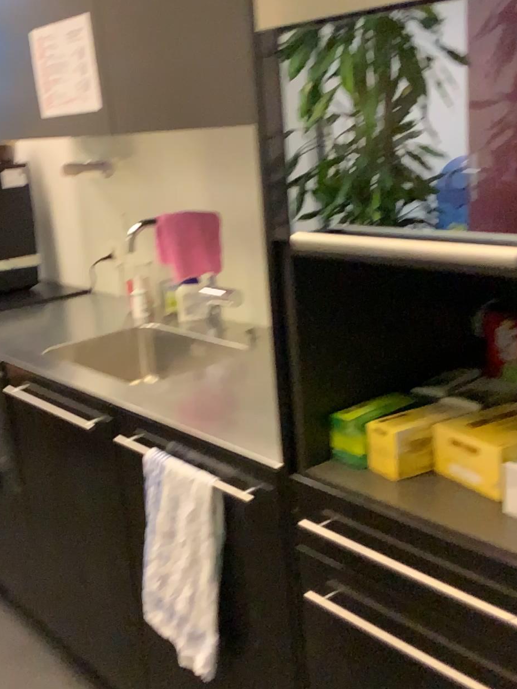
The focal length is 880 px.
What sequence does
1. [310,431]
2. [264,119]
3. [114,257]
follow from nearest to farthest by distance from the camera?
[310,431], [264,119], [114,257]

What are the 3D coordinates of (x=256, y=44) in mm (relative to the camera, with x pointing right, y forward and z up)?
(-4, 1641, 558)

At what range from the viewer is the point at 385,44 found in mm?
1095

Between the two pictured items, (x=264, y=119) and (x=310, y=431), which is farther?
(x=264, y=119)

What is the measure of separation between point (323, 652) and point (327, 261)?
668 mm

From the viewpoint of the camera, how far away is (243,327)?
91.8 inches

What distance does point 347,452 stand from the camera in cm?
141

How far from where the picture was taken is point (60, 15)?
221 centimetres

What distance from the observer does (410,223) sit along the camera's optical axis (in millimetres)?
1130

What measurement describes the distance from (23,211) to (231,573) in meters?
1.79

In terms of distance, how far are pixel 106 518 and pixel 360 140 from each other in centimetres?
122

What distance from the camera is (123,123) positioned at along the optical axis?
2040mm

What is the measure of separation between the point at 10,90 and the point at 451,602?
189cm

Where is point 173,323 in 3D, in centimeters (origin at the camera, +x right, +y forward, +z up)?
(-25, 256, 6)

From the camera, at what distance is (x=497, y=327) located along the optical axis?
5.18 ft

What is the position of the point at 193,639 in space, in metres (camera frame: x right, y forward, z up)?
(-0.13, 1.80, -0.60)

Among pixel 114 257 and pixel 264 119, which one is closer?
pixel 264 119

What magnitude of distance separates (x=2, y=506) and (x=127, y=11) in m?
1.50

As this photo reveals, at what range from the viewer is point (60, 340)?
2.42m

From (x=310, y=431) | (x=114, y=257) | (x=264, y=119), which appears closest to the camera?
(x=310, y=431)

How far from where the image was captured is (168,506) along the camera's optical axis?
1.71 metres

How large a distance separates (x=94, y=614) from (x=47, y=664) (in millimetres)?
282
